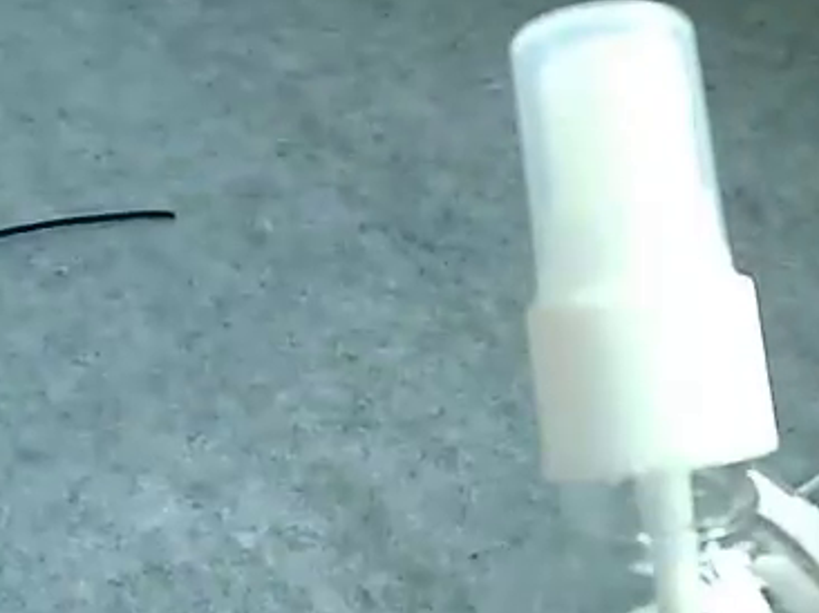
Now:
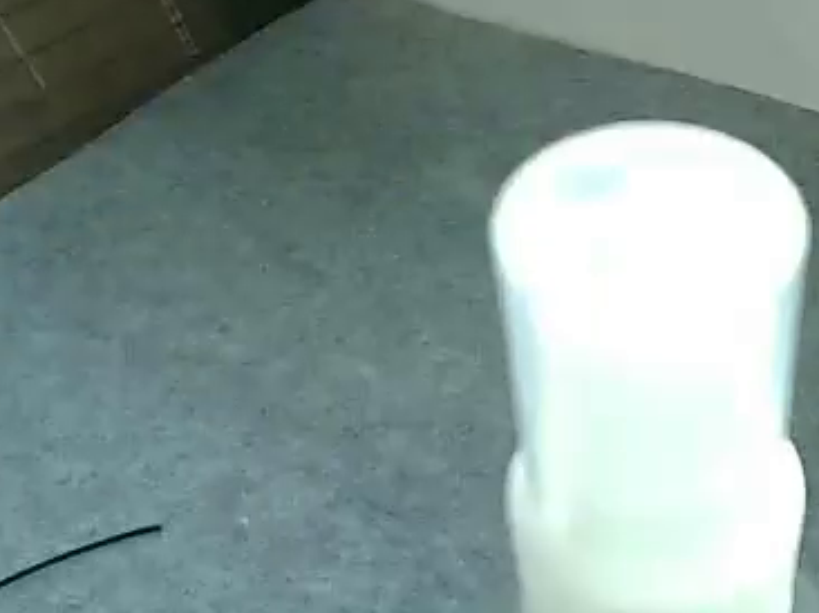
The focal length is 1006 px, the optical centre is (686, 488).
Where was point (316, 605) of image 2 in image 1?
[329, 321]
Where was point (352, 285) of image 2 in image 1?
[424, 23]
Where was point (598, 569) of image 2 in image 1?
moved
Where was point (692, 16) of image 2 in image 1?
out of view
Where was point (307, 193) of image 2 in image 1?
out of view
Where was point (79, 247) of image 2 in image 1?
out of view
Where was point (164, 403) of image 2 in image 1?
[198, 98]
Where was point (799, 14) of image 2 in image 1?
out of view
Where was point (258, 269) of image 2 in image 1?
out of view
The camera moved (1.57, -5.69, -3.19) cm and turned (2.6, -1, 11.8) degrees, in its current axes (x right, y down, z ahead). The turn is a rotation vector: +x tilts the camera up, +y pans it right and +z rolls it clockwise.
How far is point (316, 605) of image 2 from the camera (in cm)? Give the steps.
In image 1: (329, 321)
Lens distortion: small
Corrected for the turn = (329, 321) rotated by (-2.6, 1, -11.8) degrees = (329, 442)
Shift in y = 442 - 605 = -163 px
Pixels from centre = 442 - 488 = -46 px
Depth = (focal length · move down - pixels from centre · move ahead) / shift = (1006 · (-5.69) - (-46) · (-3.19)) / (-163) = (-5724.14 - 146.74) / (-163) = -5870.88 / (-163) = 36.0 cm
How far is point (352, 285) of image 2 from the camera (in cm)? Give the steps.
In image 1: (424, 23)
Lens distortion: small
Corrected for the turn = (424, 23) rotated by (-2.6, 1, -11.8) degrees = (364, 139)
Shift in y = 139 - 285 = -146 px
Pixels from centre = 139 - 488 = -349 px
Depth = (focal length · move down - pixels from centre · move ahead) / shift = (1006 · (-5.69) - (-349) · (-3.19)) / (-146) = (-5724.14 - 1113.31) / (-146) = -6837.45 / (-146) = 46.8 cm
